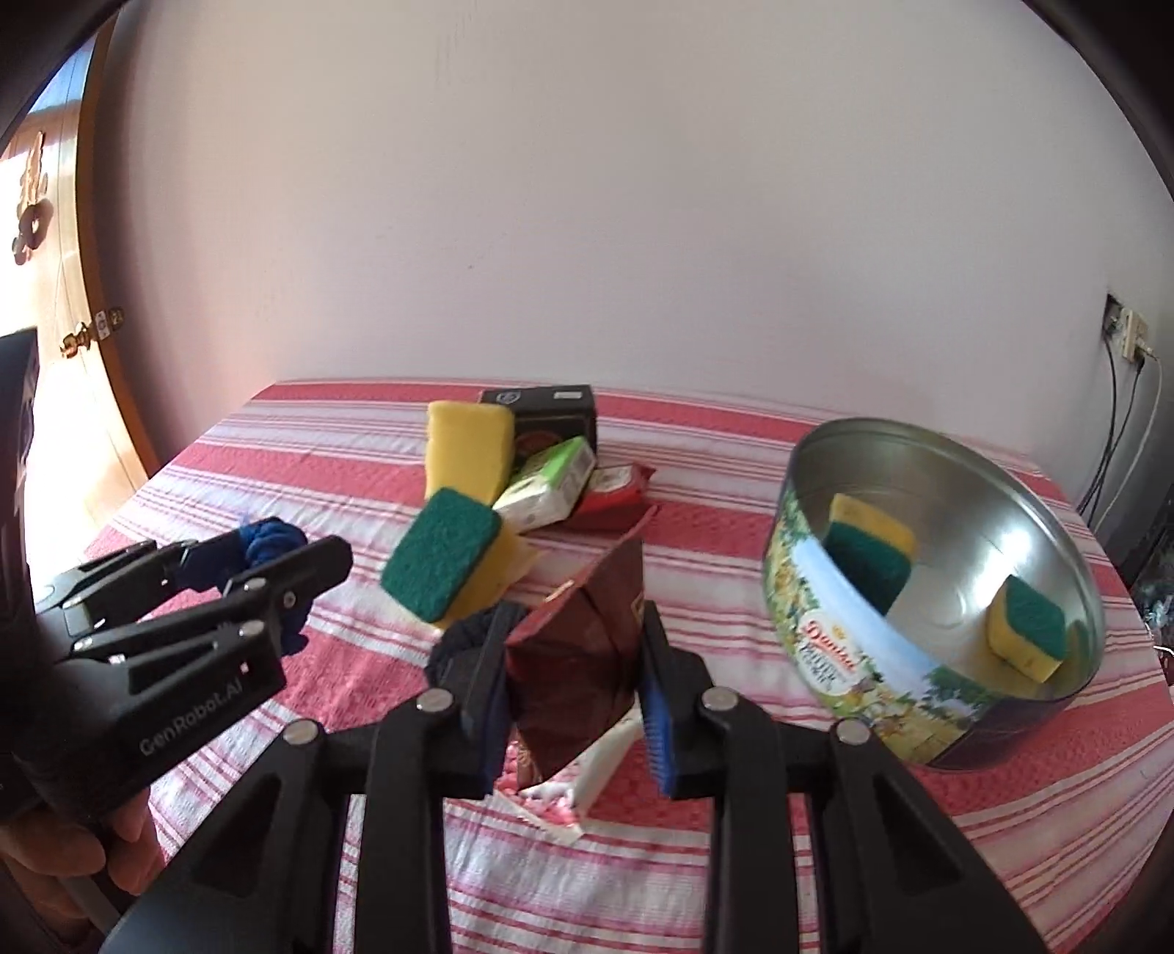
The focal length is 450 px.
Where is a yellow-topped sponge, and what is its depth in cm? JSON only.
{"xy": [470, 439], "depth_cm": 28.8}
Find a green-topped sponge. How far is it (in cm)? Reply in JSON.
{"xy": [874, 548], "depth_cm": 18.0}
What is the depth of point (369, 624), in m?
0.23
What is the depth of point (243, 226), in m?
0.44
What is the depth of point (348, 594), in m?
0.25
